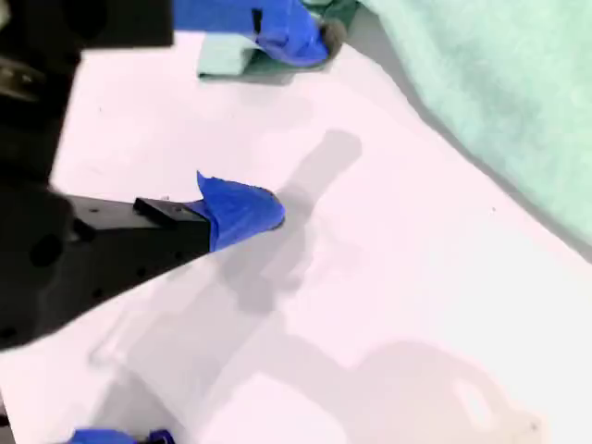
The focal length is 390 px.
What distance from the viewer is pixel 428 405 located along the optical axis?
0.13 metres

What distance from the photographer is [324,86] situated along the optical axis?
0.19m

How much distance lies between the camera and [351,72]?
18.8 cm

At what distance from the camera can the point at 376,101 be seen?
177 millimetres

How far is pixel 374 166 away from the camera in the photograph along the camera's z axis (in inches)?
6.54
